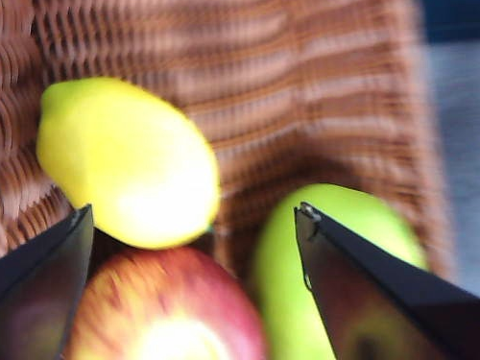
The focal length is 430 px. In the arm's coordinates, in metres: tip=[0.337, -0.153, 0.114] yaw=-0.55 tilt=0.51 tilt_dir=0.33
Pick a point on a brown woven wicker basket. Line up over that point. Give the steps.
Brown woven wicker basket: at (200, 24)
Spot straight below the gripper: (163, 213)
Gap right in the image ~ 0.034 m
Gap up in the image ~ 0.086 m
Image right, in the arm's axes = (cos(yaw), sin(yaw)) = (cos(-0.55), sin(-0.55)) = (0.853, -0.523)
Image up, in the arm's axes = (-sin(yaw), cos(yaw)) = (0.523, 0.853)
Move = gap right * image right + gap up * image up = 0.034 * (0.853, -0.523) + 0.086 * (0.523, 0.853) = (0.074, 0.056) m
Target = tip + move = (0.337, -0.153) + (0.074, 0.056) = (0.411, -0.097) m
Distance to move = sqrt(0.074**2 + 0.056**2) = 0.093 m
Lined up already (within 0.02 m)? 0.093 >= 0.02, so no
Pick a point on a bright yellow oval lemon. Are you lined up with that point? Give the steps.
Bright yellow oval lemon: at (127, 163)
Spot straight below the gripper: (163, 213)
Gap right in the image ~ -0.013 m
Gap up in the image ~ 0.019 m
Image right, in the arm's axes = (cos(yaw), sin(yaw)) = (cos(-0.55), sin(-0.55)) = (0.853, -0.523)
Image up, in the arm's axes = (-sin(yaw), cos(yaw)) = (0.523, 0.853)
Move = gap right * image right + gap up * image up = -0.013 * (0.853, -0.523) + 0.019 * (0.523, 0.853) = (-0.001, 0.023) m
Target = tip + move = (0.337, -0.153) + (-0.001, 0.023) = (0.336, -0.130) m
Distance to move = sqrt((-0.001)**2 + 0.023**2) = 0.023 m
Lined up (within 0.02 m)? 0.023 >= 0.02, so no
